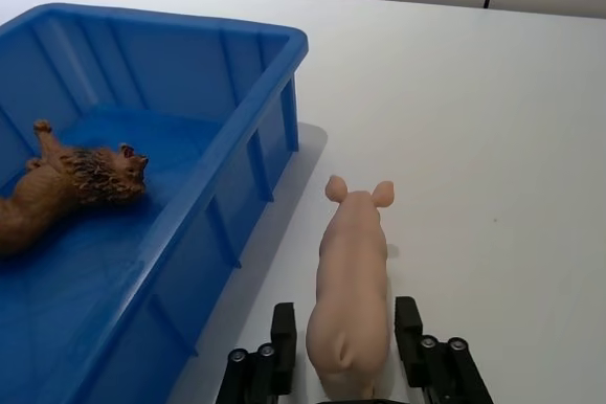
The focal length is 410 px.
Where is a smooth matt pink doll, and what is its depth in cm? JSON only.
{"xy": [351, 274], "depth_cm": 15.8}
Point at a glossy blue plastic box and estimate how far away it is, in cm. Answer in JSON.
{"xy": [225, 222], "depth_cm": 18.5}
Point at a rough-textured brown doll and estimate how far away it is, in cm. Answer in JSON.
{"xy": [62, 185], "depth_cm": 21.4}
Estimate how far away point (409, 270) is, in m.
0.21
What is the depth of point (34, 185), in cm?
20.9
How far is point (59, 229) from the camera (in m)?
0.23
